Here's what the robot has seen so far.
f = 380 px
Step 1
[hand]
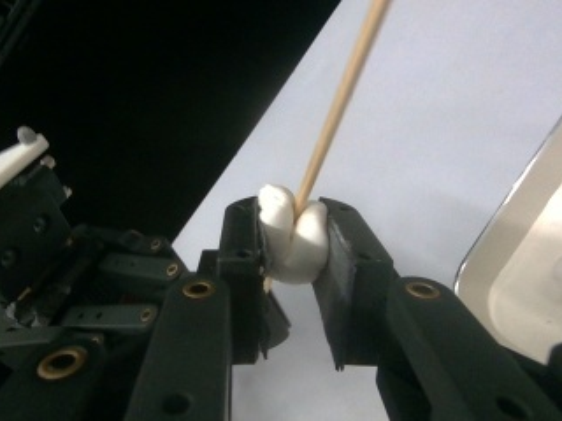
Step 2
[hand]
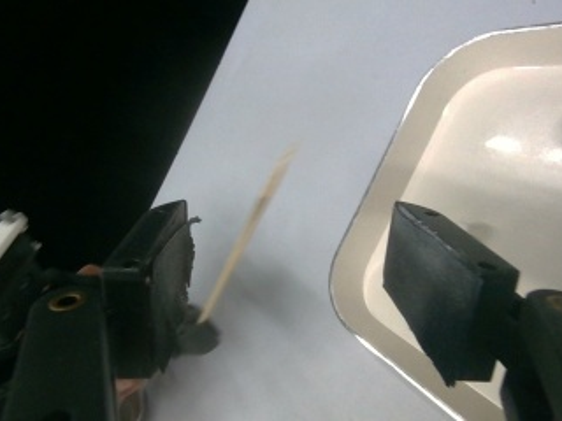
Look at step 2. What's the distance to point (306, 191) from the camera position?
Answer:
26.8 cm.
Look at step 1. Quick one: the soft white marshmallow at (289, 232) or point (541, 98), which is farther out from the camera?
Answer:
Point (541, 98).
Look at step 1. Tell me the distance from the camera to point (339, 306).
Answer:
8.5 cm.
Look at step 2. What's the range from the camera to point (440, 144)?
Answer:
20.0 cm.
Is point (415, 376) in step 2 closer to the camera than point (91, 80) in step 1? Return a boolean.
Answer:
True
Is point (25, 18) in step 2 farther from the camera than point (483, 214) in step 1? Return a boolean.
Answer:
True
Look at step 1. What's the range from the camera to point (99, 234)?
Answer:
17.5 cm.
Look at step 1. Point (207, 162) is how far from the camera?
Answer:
104.3 cm.
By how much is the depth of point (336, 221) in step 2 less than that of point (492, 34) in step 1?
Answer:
3.8 cm.
